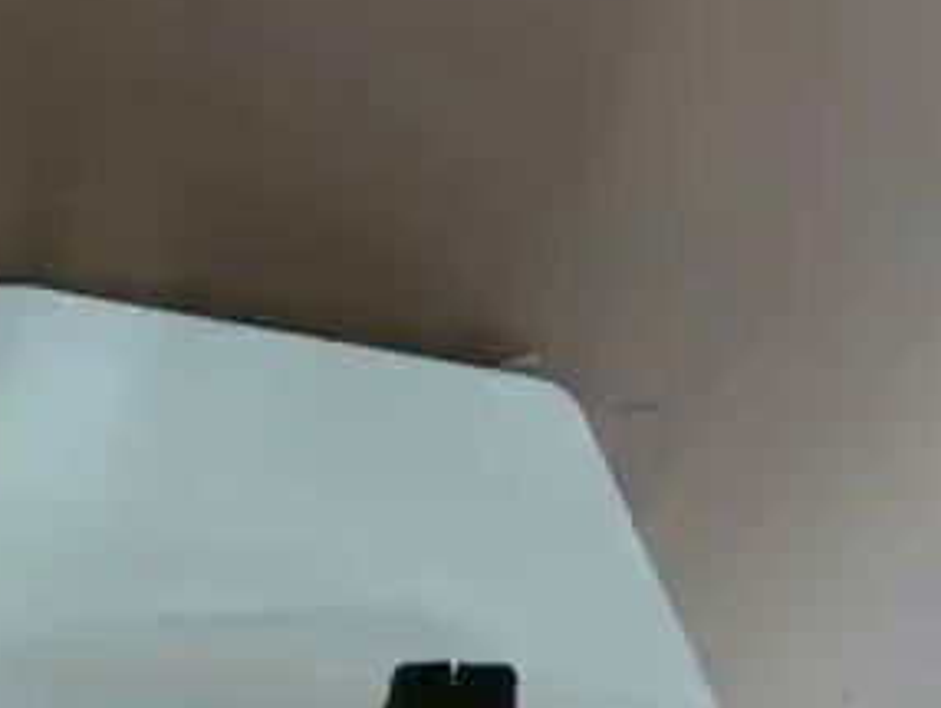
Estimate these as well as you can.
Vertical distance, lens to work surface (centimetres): 19.7
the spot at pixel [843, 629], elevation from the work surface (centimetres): 0.0
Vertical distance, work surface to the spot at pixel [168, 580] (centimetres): 7.2
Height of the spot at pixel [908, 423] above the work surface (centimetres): 0.0
